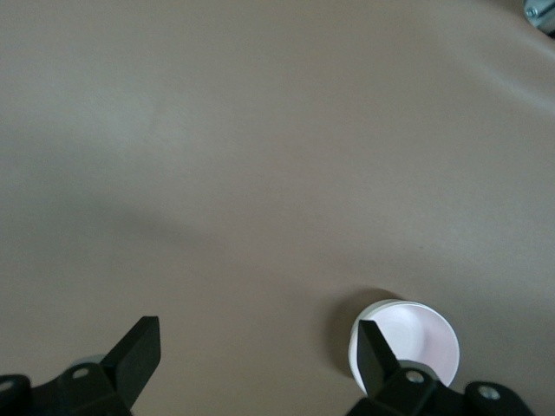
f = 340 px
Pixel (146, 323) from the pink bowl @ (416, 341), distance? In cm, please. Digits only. 34.6
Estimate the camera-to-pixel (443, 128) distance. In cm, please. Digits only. 40.0
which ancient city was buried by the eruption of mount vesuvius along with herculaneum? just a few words pompeii, in 79 ad
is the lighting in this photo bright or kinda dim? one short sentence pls the lighting is kinda dim and soft.
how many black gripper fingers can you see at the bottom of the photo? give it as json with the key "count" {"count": 2}
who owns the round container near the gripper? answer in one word unknown
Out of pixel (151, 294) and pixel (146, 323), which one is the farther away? pixel (151, 294)
